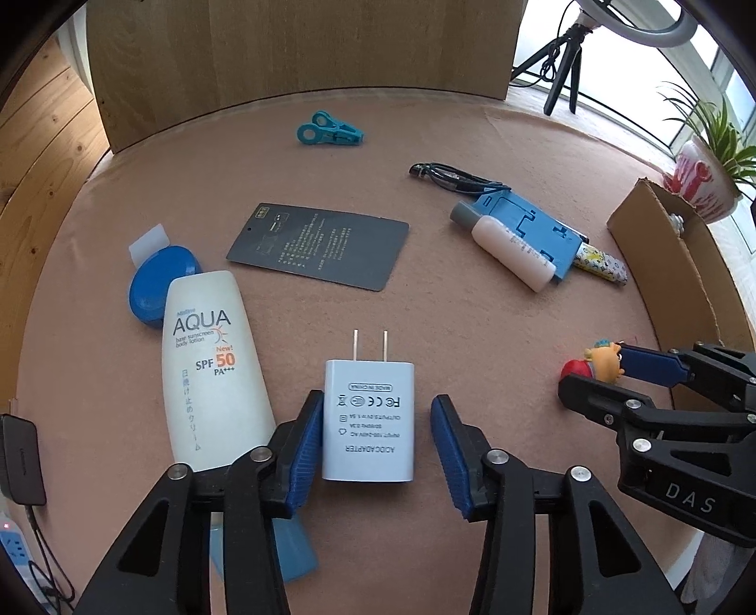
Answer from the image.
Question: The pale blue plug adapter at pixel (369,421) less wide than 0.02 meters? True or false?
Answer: False.

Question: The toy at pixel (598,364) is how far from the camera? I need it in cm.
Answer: 12.7 centimeters, roughly.

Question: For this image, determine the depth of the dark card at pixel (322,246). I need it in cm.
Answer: The depth is 15.8 centimeters.

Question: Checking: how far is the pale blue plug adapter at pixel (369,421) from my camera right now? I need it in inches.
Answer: Its depth is about 4.0 inches.

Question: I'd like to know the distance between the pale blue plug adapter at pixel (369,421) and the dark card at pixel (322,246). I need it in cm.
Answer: About 10.1 centimeters apart.

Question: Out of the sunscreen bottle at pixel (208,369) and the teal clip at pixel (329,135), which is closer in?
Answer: Should be the sunscreen bottle.

